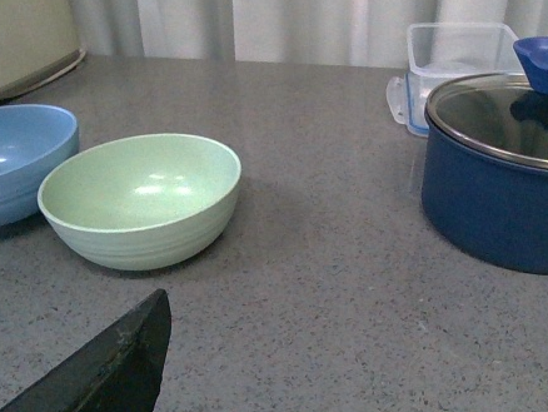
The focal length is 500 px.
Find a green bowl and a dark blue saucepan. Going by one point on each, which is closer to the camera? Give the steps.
Green bowl: at (142, 203), depth ≈ 40.4 cm
Dark blue saucepan: at (539, 172), depth ≈ 30.2 cm
Comparison: 30.2 < 40.4
Closer: dark blue saucepan
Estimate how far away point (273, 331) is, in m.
0.303
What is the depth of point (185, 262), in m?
0.358
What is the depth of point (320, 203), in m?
0.428
